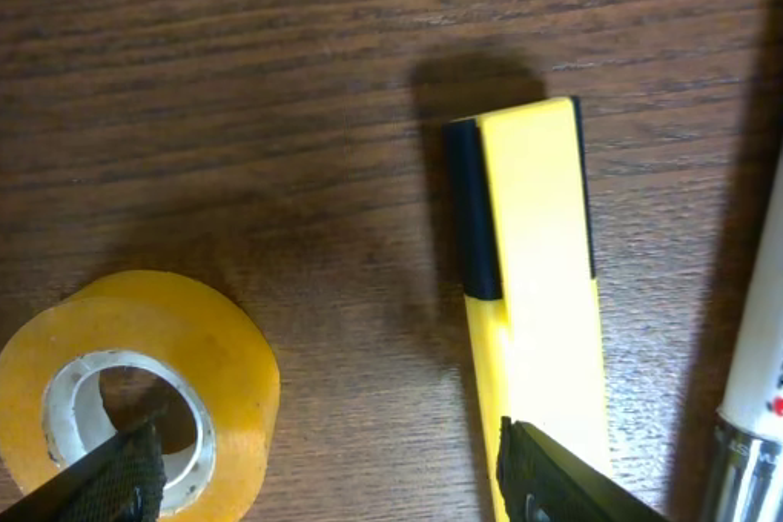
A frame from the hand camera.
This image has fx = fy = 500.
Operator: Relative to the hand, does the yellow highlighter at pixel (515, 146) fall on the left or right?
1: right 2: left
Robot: 1
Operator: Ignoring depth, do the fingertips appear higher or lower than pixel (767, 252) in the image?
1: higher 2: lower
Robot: 2
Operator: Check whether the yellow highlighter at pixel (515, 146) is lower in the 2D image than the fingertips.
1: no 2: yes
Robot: 1
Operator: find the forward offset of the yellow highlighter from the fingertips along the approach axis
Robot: 1.2 cm
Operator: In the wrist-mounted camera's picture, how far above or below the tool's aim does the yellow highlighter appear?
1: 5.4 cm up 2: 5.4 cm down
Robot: 1
